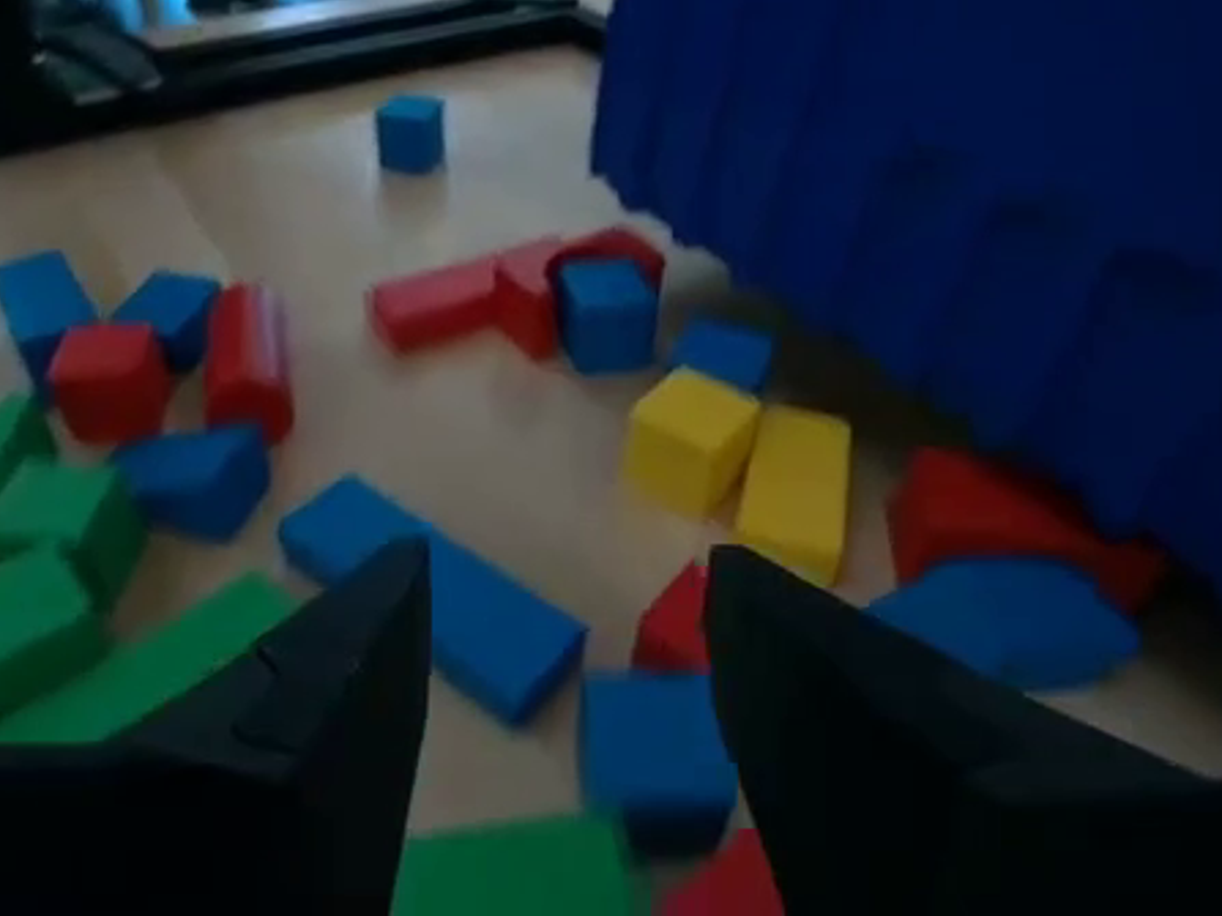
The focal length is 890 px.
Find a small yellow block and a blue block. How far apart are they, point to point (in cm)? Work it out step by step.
Small yellow block: pixel (690, 419), depth ≈ 26.9 cm
Blue block: pixel (654, 761), depth ≈ 18.6 cm
Gap across the image ≈ 7.7 cm
Depth gap = 26.9 - 18.6 = 8.3 cm
Total distance = √(gap across the image² + depth gap²) = √(7.7² + 8.3²) = 11.3 cm
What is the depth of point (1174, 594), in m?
0.252
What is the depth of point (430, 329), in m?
0.344
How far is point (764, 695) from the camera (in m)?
0.088
